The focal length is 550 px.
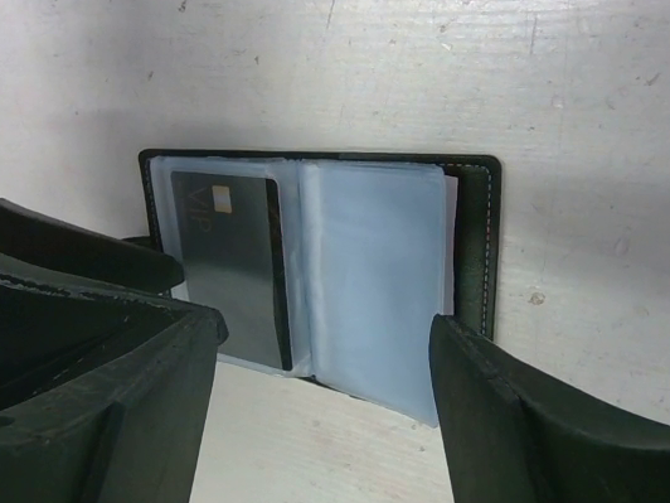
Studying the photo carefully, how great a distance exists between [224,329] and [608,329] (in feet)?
0.51

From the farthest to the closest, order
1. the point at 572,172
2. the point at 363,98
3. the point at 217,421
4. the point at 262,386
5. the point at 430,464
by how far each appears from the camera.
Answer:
the point at 217,421, the point at 262,386, the point at 430,464, the point at 363,98, the point at 572,172

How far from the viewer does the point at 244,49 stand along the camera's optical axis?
208mm

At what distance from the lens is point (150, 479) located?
3.68 inches

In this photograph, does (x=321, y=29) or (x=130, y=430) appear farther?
(x=321, y=29)

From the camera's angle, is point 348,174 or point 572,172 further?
point 348,174

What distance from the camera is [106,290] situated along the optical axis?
0.17 metres

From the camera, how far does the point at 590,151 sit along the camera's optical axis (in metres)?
0.17

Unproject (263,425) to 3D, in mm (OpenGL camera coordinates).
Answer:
(-36, -88, -277)

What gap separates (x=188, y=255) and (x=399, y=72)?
12.5 cm

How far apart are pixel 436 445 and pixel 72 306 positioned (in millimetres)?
156

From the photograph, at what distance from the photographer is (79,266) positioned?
224mm

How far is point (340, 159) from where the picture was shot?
206mm

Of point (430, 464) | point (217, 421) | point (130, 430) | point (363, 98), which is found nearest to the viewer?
point (130, 430)

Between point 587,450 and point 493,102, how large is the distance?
0.453ft

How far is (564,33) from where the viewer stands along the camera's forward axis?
16.1 centimetres

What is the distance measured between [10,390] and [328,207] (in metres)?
0.12

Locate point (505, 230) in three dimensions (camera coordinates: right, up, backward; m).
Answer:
(0.059, 0.007, -0.189)

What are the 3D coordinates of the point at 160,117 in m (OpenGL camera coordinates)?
(-0.076, 0.058, -0.237)

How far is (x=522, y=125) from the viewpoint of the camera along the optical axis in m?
0.17

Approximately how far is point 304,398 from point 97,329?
0.12 m

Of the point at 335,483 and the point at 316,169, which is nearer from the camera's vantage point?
the point at 316,169

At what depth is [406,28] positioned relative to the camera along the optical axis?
18.0 cm
